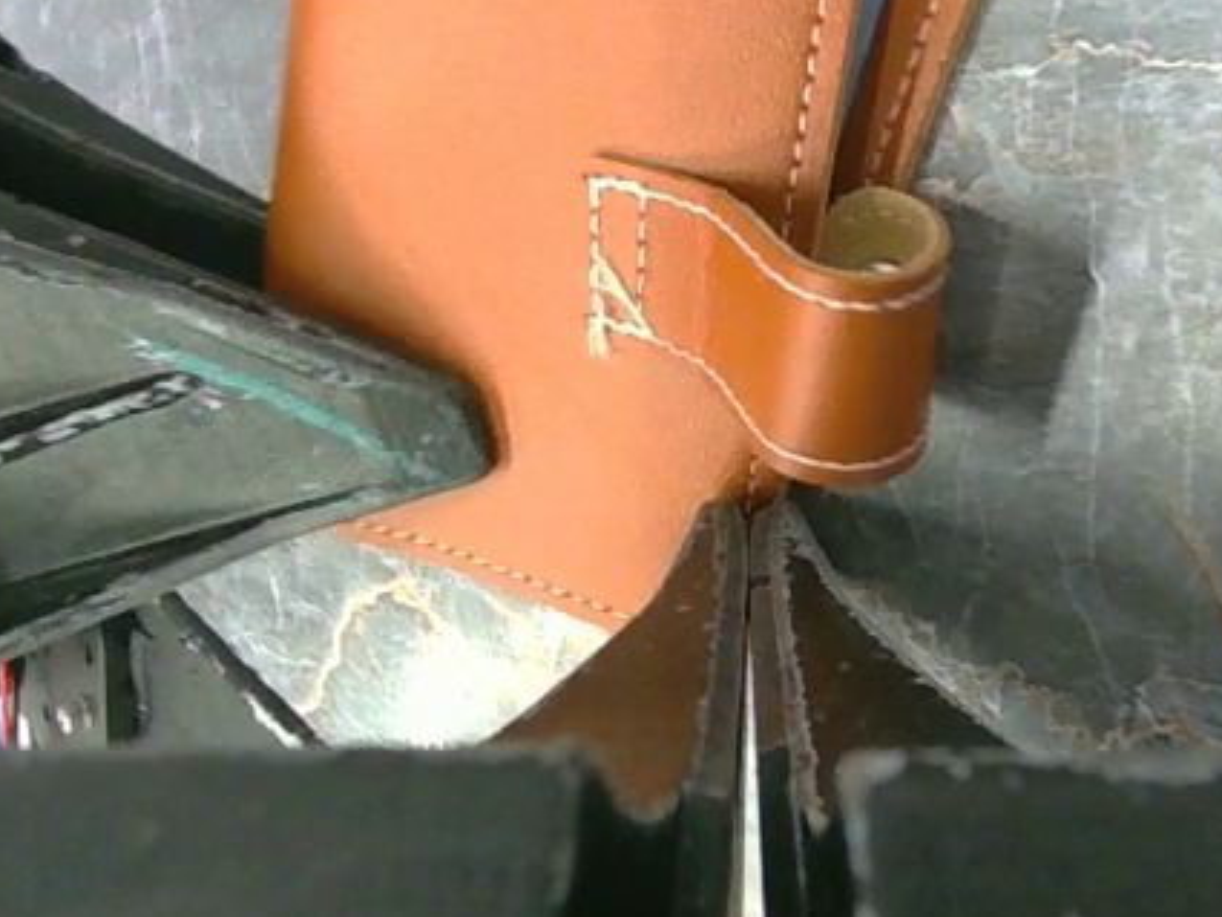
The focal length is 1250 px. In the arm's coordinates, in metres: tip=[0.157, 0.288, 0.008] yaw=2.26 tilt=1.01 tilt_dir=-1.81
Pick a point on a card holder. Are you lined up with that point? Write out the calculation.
Card holder: at (582, 136)
Going straight down, the gripper lands at: (790, 516)
Gap right in the image ≈ -0.009 m
Gap up in the image ≈ 0.045 m
Image right, in the arm's axes = (cos(yaw), sin(yaw)) = (cos(2.26), sin(2.26)) = (-0.636, 0.772)
Image up, in the arm's axes = (-sin(yaw), cos(yaw)) = (-0.772, -0.636)
Move = gap right × image right + gap up × image up = -0.009 × (-0.636, 0.772) + 0.045 × (-0.772, -0.636) = (-0.029, -0.036) m
Target = tip + move = (0.157, 0.288) + (-0.029, -0.036) = (0.128, 0.252) m
Length of the move = √((-0.029)² + (-0.036)²) = 0.046 m
Lined up (within 0.02 m)? 0.046 ≥ 0.02, so no
